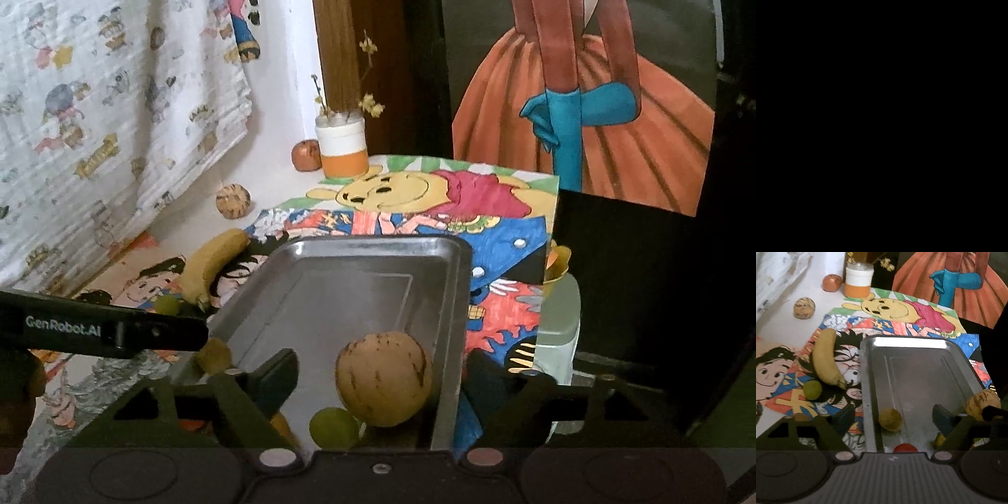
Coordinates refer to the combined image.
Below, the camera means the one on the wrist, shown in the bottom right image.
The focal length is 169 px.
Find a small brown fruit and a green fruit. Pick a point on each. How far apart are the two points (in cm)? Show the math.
Small brown fruit: at (890, 419), depth ~ 18.6 cm
Green fruit: at (813, 389), depth ~ 19.5 cm
Gap across the image ~ 10.3 cm
Depth gap = 19.5 - 18.6 = 0.9 cm
Distance = sqrt(gap across the image**2 + depth gap**2) = sqrt(10.3**2 + 0.9**2) = 10.3 cm
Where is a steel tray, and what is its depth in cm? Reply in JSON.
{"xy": [915, 372], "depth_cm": 28.2}
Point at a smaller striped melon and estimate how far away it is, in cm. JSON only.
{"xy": [804, 308], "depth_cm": 31.9}
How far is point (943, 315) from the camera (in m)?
0.524
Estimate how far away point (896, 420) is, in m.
0.187
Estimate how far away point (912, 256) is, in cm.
63.9
